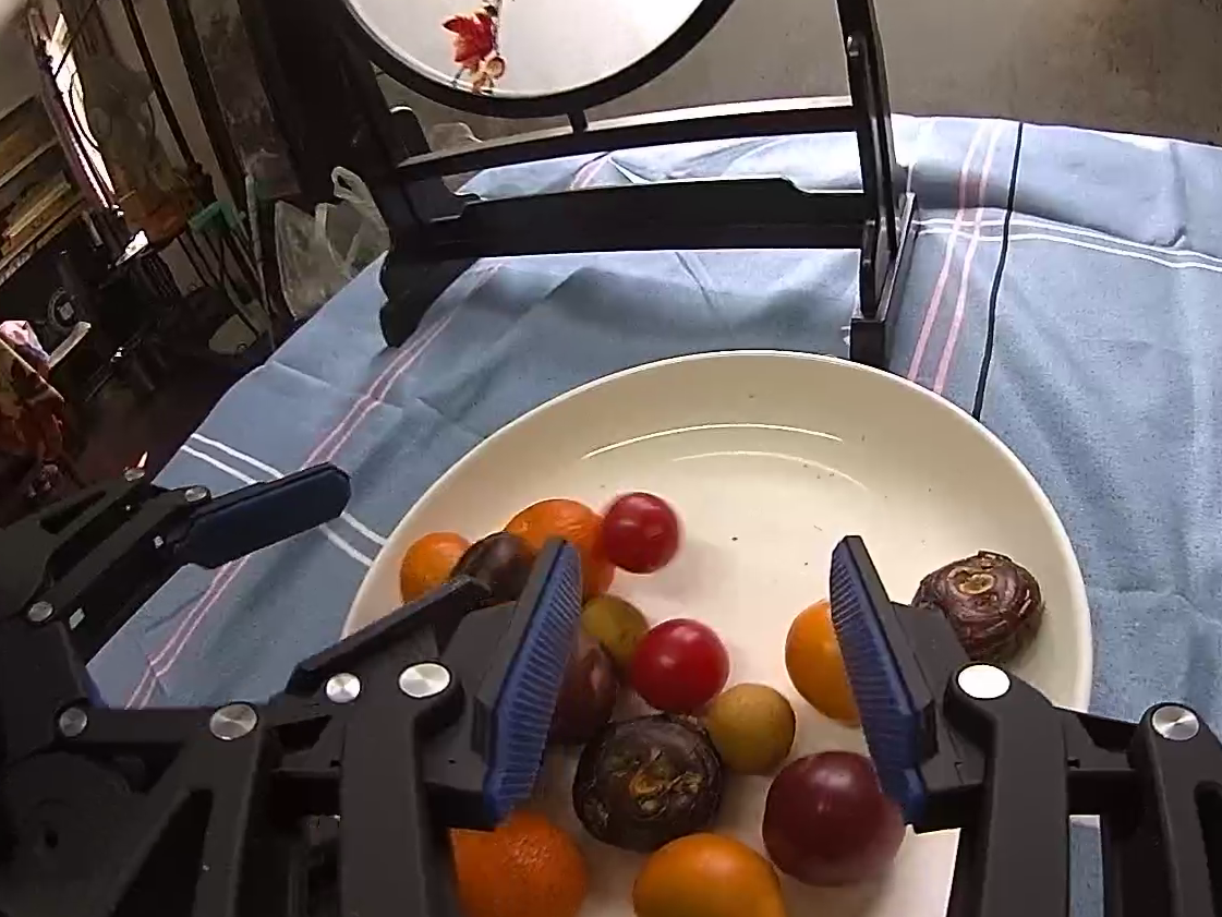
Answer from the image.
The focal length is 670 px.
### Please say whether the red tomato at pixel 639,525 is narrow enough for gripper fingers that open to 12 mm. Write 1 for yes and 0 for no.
0

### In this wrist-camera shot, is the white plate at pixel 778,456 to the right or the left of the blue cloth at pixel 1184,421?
left

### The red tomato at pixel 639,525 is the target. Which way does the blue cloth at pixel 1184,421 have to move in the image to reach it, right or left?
left

